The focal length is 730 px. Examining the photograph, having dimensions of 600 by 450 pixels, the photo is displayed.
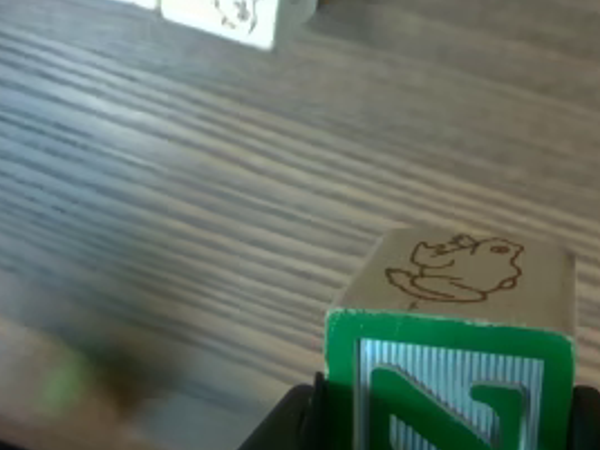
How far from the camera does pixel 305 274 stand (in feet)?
0.83

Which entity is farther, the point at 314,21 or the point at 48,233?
the point at 48,233

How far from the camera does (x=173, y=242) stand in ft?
0.88

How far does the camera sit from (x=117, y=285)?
0.29 metres

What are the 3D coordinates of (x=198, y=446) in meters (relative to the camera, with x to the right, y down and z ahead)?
(-0.041, 0.095, 0.338)

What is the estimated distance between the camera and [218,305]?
10.98 inches

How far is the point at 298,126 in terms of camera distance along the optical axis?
219 millimetres

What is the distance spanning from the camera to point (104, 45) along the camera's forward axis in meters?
0.23

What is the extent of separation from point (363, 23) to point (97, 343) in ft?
0.62

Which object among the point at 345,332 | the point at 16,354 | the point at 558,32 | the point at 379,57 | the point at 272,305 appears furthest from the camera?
the point at 16,354

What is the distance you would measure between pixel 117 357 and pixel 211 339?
49 millimetres

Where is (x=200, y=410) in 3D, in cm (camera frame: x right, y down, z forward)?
(-3.9, 7.6, 32.2)

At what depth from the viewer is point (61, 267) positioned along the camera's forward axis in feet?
0.98

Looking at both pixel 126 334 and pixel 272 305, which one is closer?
pixel 272 305

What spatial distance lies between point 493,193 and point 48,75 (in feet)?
0.47

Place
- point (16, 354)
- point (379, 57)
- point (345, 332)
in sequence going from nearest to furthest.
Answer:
1. point (345, 332)
2. point (379, 57)
3. point (16, 354)

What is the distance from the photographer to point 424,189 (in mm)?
215

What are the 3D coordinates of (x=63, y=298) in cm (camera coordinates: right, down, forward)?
(-8.9, 2.7, 30.8)

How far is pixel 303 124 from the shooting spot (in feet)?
0.71

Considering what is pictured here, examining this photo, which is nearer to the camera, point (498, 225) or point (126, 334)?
point (498, 225)

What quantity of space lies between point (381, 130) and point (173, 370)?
0.15m

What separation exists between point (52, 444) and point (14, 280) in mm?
102

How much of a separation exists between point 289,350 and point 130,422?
0.10 m
